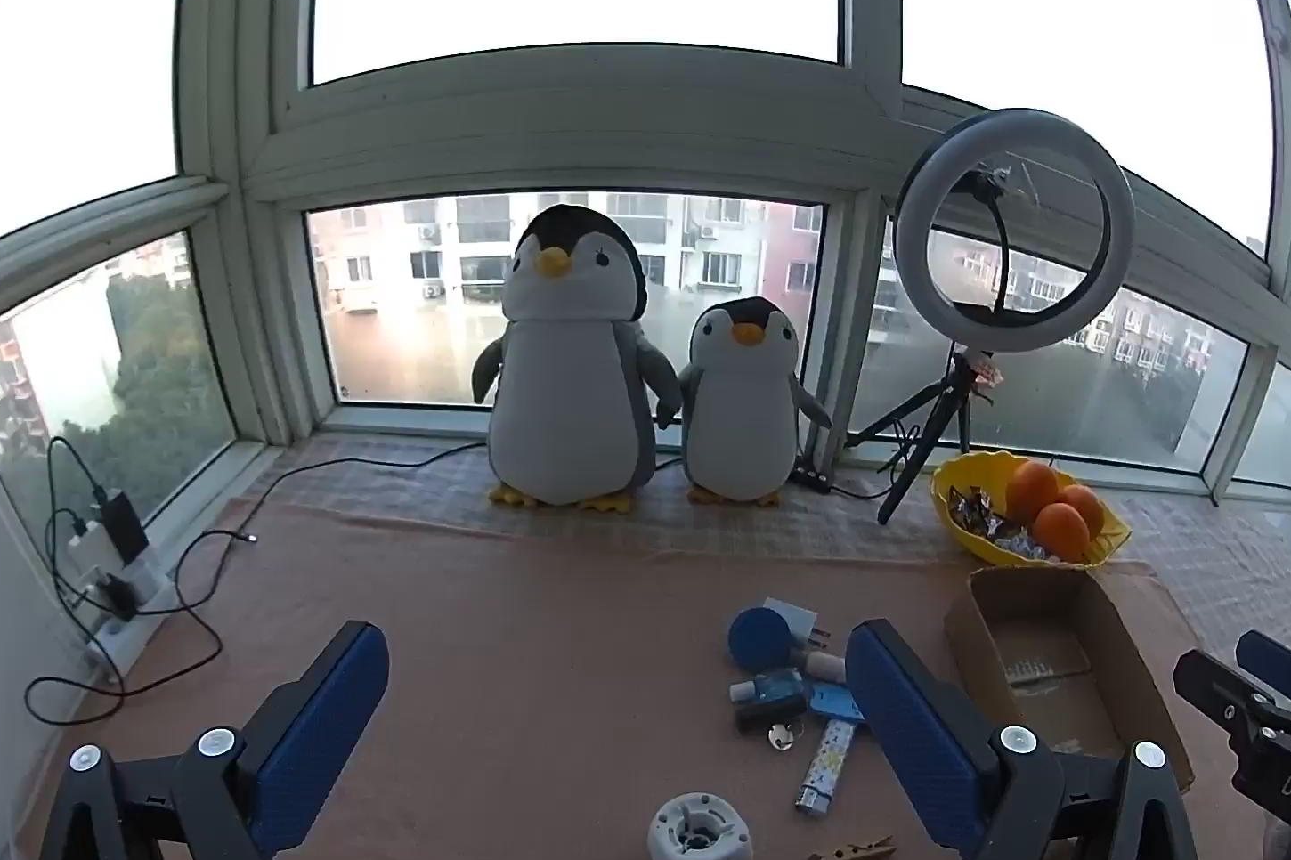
If a curtain were drawn across the photo starting from the left edge, would the cardboard box at (1045, 653) be hidden before the centre is?
no
Suppose a robot must pull the cardboard box at (1045, 653), not push it, so it lines up with the image centre. Which side of the cardboard box at (1045, 653) should the gripper hold, left or right?
left
